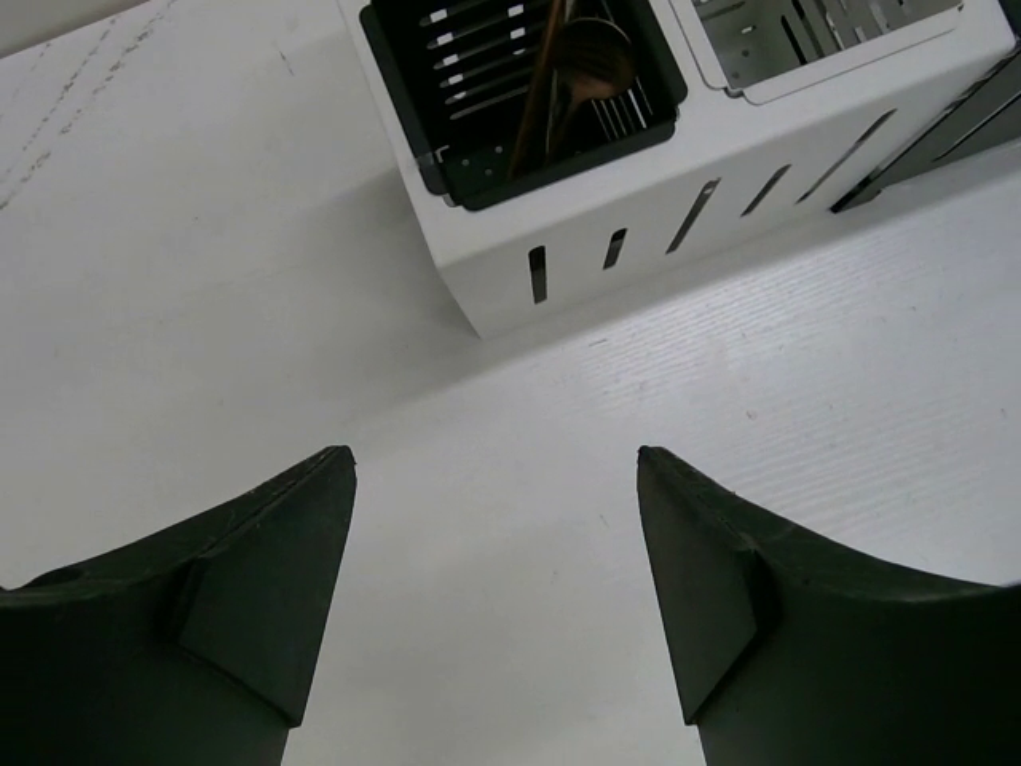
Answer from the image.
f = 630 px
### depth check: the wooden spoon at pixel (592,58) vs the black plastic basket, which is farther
The black plastic basket

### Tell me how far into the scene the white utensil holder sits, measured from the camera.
187 millimeters

